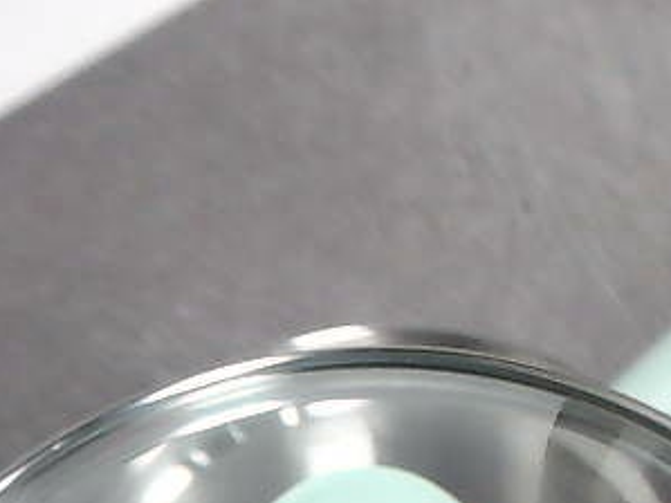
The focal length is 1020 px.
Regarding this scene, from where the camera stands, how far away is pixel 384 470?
0.394 ft

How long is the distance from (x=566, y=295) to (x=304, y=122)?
0.649ft

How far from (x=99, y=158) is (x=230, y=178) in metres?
0.077

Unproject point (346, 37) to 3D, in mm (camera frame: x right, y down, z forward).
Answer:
(8, -138, 681)

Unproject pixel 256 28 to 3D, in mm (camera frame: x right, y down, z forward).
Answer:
(-51, -145, 690)

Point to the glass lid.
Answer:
(640, 492)

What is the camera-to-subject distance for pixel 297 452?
0.611 ft

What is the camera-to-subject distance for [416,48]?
671 mm

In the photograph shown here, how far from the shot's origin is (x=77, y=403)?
0.458 meters

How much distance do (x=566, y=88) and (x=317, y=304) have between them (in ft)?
0.782

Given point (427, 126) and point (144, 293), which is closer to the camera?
point (144, 293)

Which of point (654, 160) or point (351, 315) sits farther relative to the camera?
point (654, 160)

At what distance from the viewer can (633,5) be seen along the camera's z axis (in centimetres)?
70.7

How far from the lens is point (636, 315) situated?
495mm

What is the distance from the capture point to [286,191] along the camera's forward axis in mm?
567

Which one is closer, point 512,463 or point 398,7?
point 512,463

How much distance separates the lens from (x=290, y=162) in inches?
23.05

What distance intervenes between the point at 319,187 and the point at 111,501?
15.82 inches
